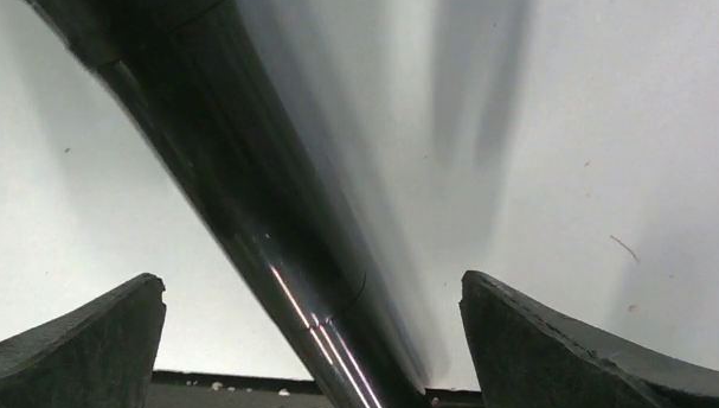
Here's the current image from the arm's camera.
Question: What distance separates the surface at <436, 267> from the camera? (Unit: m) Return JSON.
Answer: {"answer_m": 0.187}

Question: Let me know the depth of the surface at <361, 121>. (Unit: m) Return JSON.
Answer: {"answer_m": 0.158}

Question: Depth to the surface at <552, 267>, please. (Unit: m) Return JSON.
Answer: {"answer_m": 0.184}

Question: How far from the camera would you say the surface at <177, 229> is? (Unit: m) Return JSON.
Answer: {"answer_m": 0.185}

